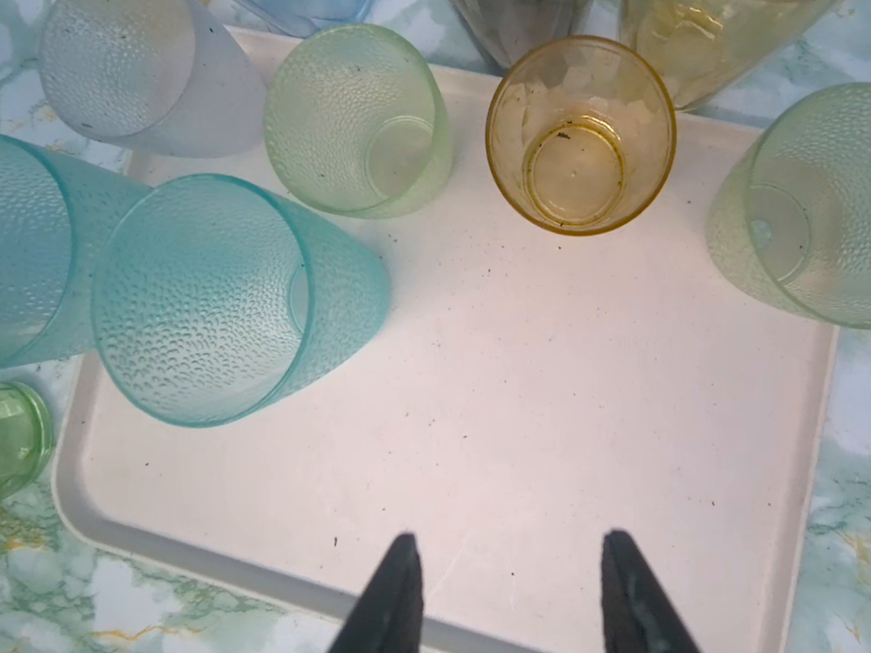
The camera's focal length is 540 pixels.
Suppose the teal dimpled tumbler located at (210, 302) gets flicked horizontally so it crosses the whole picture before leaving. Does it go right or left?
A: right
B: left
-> A
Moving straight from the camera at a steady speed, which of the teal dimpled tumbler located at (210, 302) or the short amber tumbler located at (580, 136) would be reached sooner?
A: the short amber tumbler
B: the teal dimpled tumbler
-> B
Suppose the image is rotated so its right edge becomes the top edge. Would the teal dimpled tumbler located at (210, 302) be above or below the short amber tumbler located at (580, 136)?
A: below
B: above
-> A
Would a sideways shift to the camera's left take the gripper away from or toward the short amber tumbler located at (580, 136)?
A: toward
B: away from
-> B
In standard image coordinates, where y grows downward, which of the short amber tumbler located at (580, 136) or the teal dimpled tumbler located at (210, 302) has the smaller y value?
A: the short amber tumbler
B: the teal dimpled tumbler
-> A
